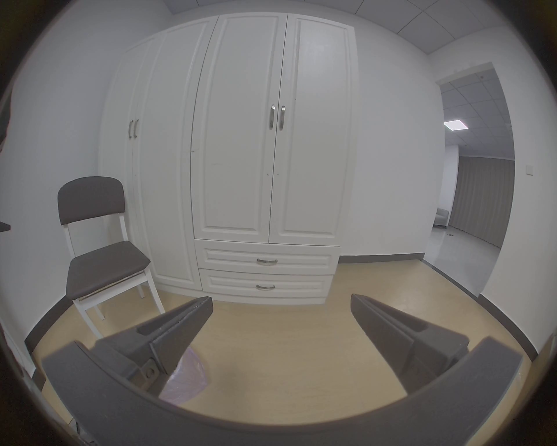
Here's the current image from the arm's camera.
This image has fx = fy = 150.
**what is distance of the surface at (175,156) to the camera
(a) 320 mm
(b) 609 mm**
b

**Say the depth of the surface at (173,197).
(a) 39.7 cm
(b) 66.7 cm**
b

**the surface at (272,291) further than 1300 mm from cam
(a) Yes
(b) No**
b

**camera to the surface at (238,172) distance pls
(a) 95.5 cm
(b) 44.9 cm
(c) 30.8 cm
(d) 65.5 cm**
d

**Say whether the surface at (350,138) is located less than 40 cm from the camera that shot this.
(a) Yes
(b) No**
b

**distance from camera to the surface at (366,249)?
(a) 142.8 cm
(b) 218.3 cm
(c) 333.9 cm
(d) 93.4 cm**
a

